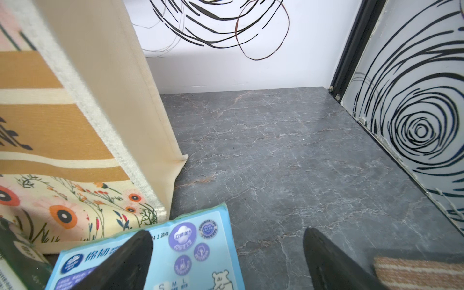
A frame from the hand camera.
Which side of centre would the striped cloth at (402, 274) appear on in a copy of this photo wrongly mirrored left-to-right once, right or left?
Left.
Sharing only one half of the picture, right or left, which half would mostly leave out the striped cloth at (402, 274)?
Left.
